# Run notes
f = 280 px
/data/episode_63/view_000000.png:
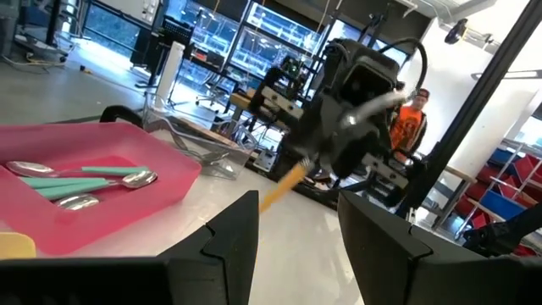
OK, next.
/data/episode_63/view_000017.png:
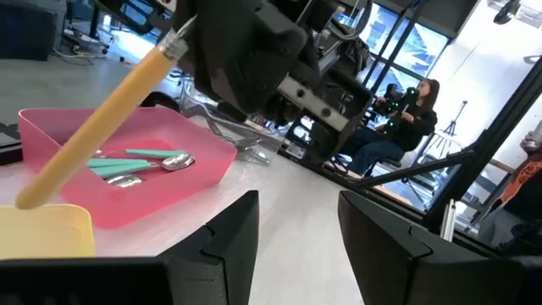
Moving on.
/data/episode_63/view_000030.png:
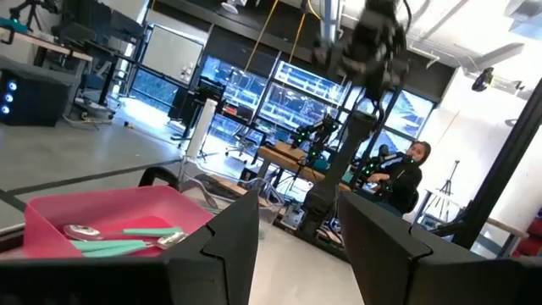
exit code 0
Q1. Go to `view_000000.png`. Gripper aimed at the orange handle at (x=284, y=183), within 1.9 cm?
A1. no

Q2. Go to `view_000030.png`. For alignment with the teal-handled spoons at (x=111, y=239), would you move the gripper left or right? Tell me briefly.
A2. Should be left.

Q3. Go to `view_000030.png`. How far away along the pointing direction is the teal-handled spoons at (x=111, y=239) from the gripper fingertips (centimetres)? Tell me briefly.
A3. 26.5 cm along the approach axis.

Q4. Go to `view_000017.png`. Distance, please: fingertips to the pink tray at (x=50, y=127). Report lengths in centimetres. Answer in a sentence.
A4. The fingertips are 40.7 cm from the pink tray at (x=50, y=127).

